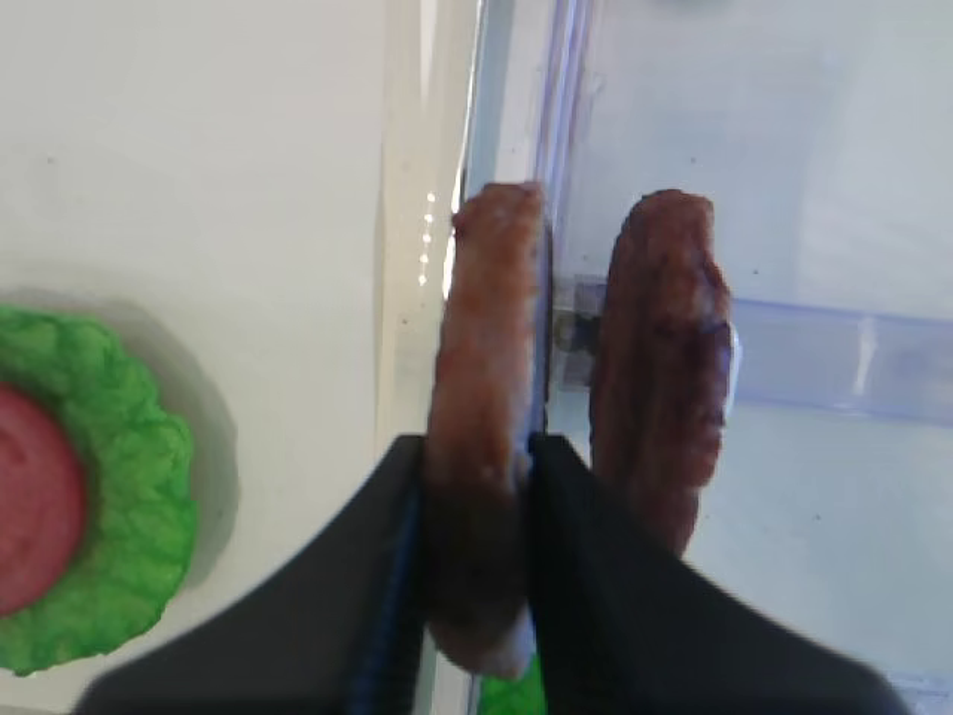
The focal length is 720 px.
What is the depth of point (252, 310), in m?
0.233
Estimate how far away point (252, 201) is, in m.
0.226
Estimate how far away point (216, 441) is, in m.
0.242
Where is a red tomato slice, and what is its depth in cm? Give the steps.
Pixel: (40, 472)
Edges: (42, 410), (42, 595)
Apparent size = 595 - 410 = 185 px
Real size: about 5.8 cm
Depth = focal length * real size / apparent size = 720 * 5.8 / 185 = 22.6 cm
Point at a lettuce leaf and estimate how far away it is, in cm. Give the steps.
Pixel: (70, 364)
Edges: (98, 322), (98, 653)
Apparent size = 653 - 322 = 331 px
Real size: about 10.5 cm
Depth = focal length * real size / apparent size = 720 * 10.5 / 331 = 22.8 cm
